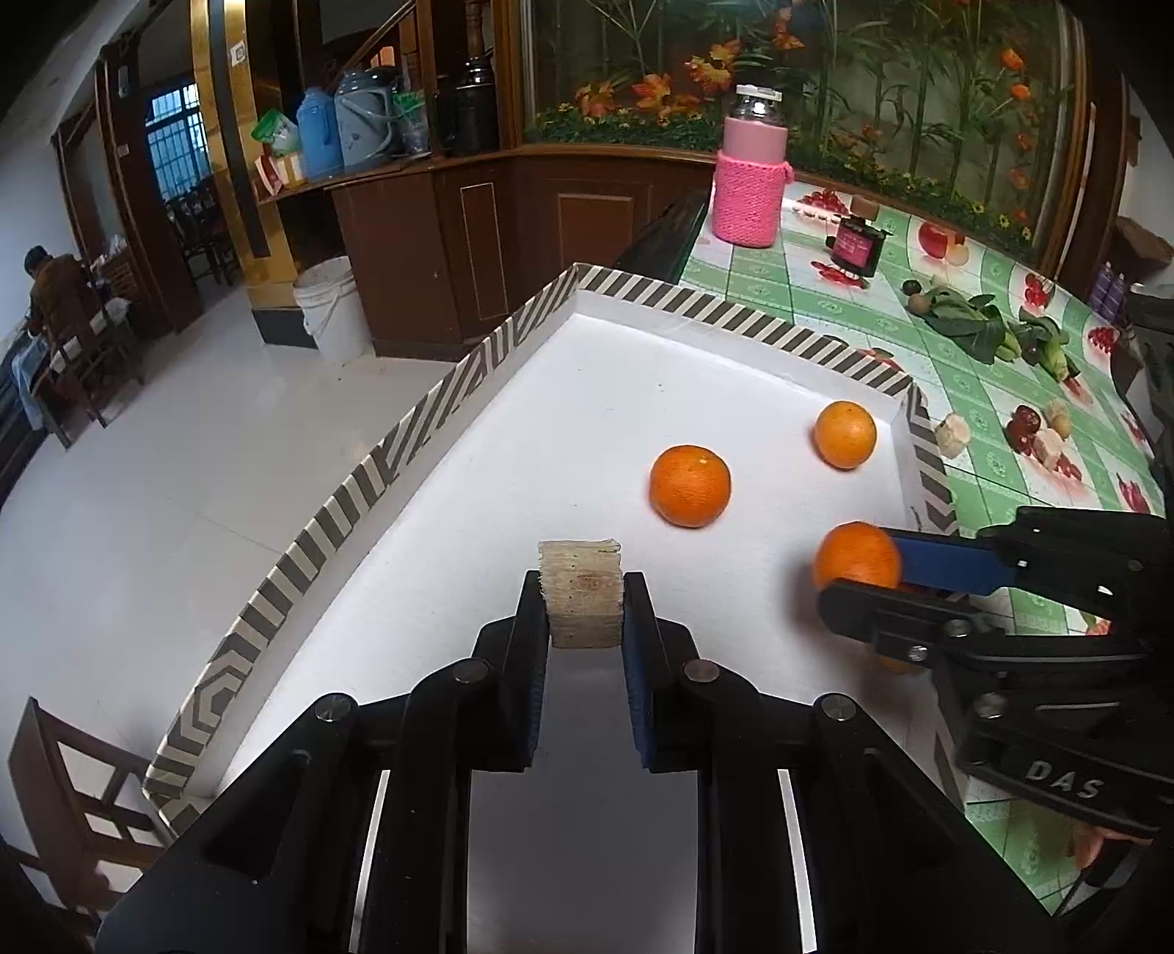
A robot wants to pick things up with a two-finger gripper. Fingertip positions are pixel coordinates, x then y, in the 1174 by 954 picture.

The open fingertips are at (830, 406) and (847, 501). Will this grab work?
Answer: Yes

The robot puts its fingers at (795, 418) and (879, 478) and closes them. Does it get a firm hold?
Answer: Yes

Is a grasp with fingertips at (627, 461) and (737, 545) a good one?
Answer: Yes

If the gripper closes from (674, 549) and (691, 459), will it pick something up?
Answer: Yes

